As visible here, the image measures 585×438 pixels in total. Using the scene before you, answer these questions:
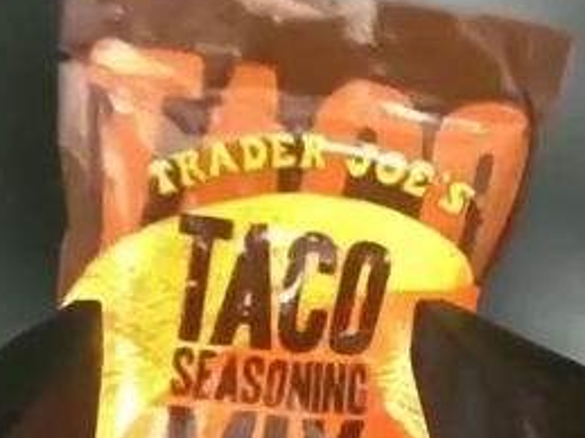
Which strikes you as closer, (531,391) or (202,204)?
(531,391)

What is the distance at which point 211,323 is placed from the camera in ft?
0.36

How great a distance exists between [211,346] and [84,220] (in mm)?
27

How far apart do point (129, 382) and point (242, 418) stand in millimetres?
18

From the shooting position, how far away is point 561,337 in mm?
135

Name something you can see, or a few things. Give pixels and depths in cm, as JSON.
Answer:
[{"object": "orange-red foil packet", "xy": [290, 308], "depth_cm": 11.0}]

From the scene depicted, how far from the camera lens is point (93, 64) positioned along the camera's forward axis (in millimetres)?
106

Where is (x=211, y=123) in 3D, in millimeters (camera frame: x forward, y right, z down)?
(105, -12, -14)

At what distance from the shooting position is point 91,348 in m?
0.09

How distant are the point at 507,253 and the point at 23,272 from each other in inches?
3.27

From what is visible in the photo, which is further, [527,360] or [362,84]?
[362,84]

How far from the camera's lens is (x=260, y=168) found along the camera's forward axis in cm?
10.6

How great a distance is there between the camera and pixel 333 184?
0.11 m

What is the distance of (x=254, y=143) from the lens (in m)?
0.11

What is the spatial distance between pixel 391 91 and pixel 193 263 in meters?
0.04

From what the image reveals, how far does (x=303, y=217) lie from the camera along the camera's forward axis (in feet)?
0.35

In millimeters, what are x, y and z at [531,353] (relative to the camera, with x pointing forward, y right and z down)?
(90, 27, 16)

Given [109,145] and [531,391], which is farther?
[109,145]
